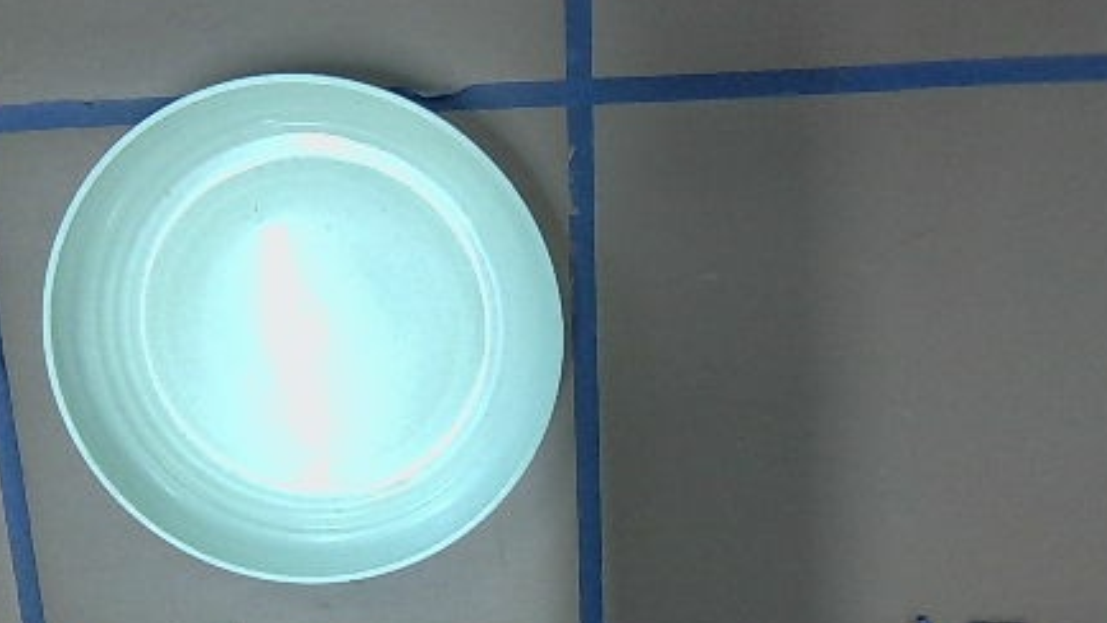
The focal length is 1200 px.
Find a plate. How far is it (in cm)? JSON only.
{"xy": [307, 338], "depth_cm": 47.1}
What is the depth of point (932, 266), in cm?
47.0
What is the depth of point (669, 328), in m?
0.48
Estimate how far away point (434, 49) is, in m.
0.45
